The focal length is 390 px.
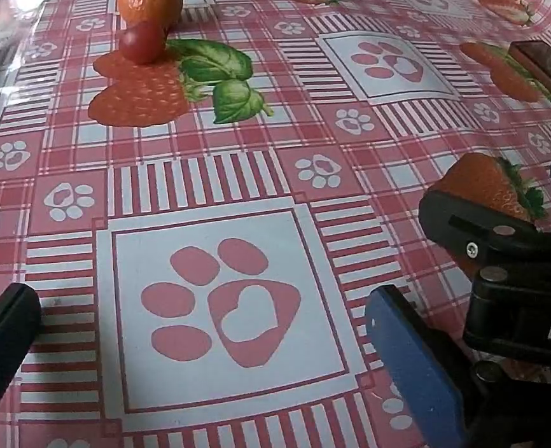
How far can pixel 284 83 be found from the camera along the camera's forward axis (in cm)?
19.0

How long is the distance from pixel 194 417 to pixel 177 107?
0.129m

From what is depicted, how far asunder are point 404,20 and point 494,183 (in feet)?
0.568

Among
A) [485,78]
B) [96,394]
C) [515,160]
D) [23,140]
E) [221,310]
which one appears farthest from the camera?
[485,78]

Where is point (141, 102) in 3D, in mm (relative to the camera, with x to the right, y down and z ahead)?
(-61, -56, 167)

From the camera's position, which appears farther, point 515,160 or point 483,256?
point 515,160

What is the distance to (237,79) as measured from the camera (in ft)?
0.611

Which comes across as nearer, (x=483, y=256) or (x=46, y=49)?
(x=483, y=256)

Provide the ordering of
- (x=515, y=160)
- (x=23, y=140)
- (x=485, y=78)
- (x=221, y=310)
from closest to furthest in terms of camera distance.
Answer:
(x=221, y=310) < (x=23, y=140) < (x=515, y=160) < (x=485, y=78)

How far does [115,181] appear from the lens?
13.9 cm

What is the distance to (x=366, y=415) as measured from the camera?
4.09 inches

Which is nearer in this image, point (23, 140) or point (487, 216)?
point (487, 216)

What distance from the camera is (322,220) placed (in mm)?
143

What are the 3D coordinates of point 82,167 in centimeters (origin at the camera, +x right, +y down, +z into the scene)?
(-7.6, -2.2, 14.0)

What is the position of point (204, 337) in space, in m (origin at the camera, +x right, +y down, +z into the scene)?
(-0.020, 0.034, 0.111)

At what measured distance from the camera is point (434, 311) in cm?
12.7

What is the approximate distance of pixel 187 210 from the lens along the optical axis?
0.136m

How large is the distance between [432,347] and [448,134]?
0.445ft

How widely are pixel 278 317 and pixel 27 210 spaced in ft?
0.320

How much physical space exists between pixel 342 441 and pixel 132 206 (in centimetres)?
10.5

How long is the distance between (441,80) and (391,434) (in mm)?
199

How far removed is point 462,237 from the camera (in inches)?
4.64

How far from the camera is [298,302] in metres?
0.123
